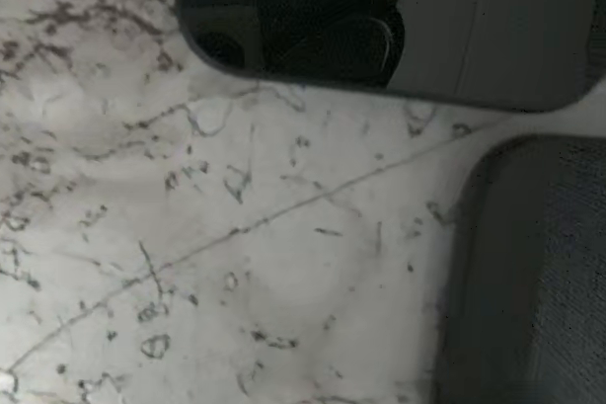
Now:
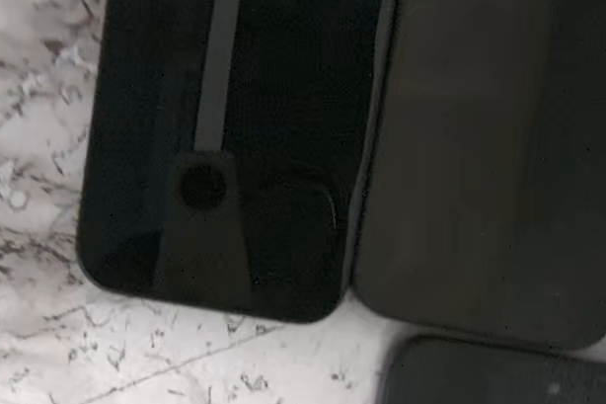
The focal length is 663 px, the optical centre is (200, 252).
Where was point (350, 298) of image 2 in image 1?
out of view
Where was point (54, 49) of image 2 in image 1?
out of view
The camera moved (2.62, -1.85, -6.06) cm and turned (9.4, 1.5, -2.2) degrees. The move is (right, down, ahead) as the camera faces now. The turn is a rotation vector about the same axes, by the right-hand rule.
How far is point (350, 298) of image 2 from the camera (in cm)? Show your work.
Same point in image 1: out of view, so can't triangulate
Estimated depth: about 17.8 cm
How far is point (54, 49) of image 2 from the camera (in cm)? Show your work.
Same point in image 1: out of view, so can't triangulate
Estimated depth: about 17.2 cm
